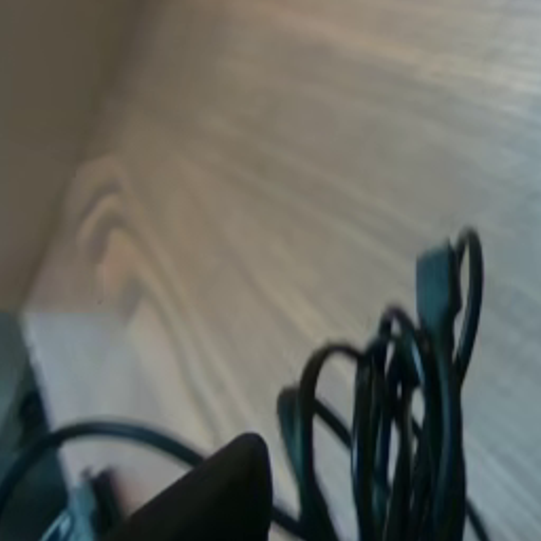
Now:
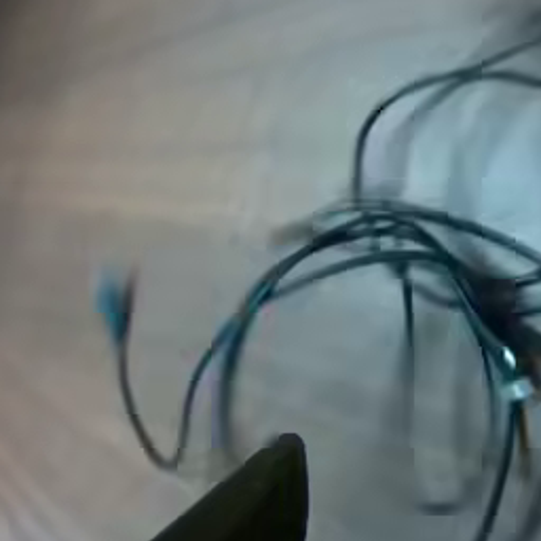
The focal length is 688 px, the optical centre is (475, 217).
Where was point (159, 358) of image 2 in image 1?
[364, 242]
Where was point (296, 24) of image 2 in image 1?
out of view
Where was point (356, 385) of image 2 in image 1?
out of view
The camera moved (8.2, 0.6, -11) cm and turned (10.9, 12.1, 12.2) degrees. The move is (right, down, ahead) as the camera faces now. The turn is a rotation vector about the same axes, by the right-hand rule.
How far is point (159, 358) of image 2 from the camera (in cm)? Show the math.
Same point in image 1: (364, 242)
Lens distortion: small
Without the rotation = (364, 242) rotated by (-10.9, -12.1, -12.2) degrees = (226, 422)
Parallax in x = 226 - 159 = 67 px
Pixels from centre = 226 - 475 = -249 px
Depth = (focal length * move right - pixels from centre * move ahead) / parallax = (688 * 8.2 - (-249) * (-11)) / 67 = (5641.6 - 2739) / 67 = 2902.6 / 67 = 43.3 cm
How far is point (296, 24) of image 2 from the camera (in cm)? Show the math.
Same point in image 1: out of view, so can't triangulate
Depth ~ 42.4 cm
